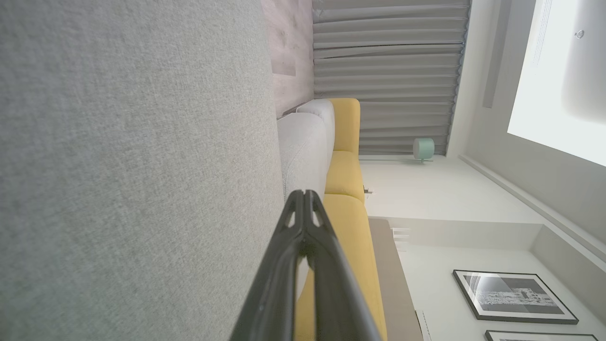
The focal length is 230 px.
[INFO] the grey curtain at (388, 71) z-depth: 333 centimetres
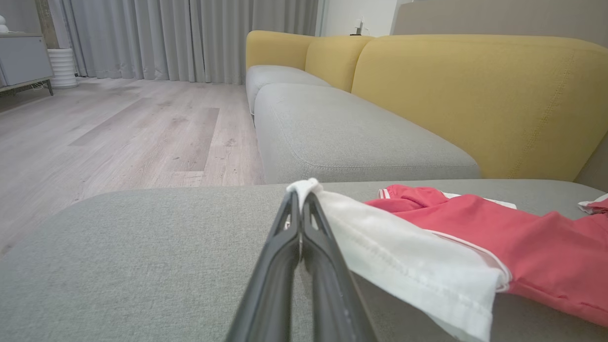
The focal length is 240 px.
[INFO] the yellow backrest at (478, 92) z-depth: 73 centimetres
